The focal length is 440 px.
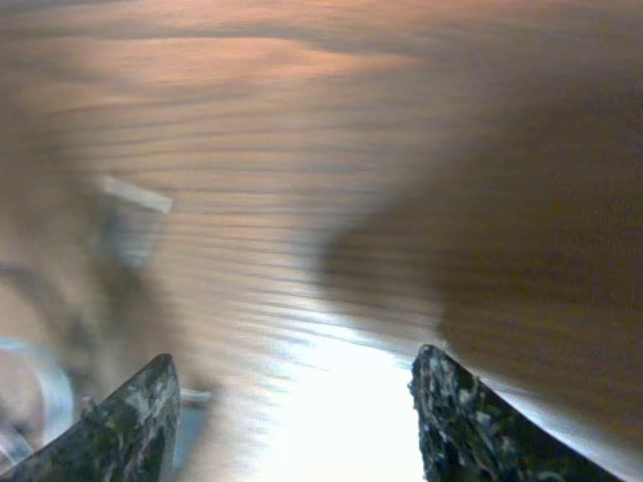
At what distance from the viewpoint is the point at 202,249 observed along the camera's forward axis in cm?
13.9

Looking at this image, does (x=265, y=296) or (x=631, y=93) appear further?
(x=265, y=296)

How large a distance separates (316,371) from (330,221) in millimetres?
42

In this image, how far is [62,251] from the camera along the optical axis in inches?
6.89

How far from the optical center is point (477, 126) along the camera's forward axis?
10.0 cm

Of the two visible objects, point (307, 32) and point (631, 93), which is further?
point (307, 32)

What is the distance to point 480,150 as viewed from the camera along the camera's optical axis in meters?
0.10

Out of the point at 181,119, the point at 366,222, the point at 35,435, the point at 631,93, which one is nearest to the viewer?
the point at 631,93

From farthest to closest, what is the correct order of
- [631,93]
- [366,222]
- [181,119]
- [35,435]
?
1. [35,435]
2. [181,119]
3. [366,222]
4. [631,93]

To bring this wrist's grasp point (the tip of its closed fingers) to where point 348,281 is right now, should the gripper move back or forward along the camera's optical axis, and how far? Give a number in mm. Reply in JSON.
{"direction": "forward", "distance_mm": 22}

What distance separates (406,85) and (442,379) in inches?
2.65

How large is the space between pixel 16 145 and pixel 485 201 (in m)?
0.20

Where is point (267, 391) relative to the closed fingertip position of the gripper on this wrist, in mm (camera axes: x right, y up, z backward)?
(-9, -11, -37)

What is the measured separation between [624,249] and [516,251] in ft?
0.06

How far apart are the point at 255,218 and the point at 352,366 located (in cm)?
5.0

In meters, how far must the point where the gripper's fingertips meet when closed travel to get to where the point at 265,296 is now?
0.04

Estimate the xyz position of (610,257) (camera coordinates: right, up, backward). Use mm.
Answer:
(57, -3, -91)

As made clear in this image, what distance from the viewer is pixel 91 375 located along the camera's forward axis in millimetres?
172

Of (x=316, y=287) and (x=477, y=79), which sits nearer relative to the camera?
(x=477, y=79)

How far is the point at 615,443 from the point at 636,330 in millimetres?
24

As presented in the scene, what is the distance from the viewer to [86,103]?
161 mm

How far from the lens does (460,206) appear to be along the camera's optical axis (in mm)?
103

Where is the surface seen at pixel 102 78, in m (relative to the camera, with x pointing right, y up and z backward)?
(-0.082, 0.061, -0.155)

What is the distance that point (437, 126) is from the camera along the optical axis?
0.339 ft

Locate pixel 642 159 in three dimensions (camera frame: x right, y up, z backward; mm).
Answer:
(61, 15, -87)

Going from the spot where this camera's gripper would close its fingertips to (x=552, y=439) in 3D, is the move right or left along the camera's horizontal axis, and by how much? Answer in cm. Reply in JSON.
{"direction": "right", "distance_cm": 4.1}

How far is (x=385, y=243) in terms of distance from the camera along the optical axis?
111 mm
